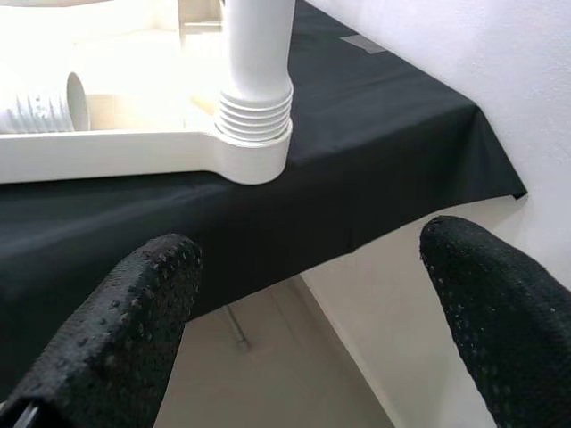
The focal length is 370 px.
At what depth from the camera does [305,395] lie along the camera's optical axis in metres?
0.81

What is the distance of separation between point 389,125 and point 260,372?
0.68 m

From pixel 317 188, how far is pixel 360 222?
6.6cm

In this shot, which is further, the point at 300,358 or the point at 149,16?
the point at 300,358

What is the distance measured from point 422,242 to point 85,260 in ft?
0.56

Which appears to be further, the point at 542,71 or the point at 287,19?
the point at 542,71

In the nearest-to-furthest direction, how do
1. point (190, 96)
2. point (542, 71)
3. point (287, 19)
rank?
point (287, 19), point (190, 96), point (542, 71)

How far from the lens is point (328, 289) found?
796 millimetres

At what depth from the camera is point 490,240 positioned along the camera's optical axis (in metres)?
0.08

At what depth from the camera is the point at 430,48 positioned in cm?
41.0

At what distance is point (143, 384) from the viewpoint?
0.07 meters

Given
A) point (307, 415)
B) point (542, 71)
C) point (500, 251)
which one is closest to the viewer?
point (500, 251)

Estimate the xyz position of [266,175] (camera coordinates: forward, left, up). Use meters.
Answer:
(0.238, 0.015, 0.026)

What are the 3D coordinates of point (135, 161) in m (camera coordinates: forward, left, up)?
(0.222, 0.094, 0.032)

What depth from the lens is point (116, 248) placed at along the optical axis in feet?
0.65

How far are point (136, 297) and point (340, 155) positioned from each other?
0.23 metres

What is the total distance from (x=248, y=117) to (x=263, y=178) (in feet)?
0.14

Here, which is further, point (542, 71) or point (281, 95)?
point (542, 71)

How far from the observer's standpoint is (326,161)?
10.47 inches

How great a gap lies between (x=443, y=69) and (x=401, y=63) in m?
0.05

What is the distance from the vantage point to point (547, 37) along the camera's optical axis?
12.15 inches

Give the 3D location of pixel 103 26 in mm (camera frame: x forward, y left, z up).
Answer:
(348, 179, 182)

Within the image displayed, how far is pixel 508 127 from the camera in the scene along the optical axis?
0.35m
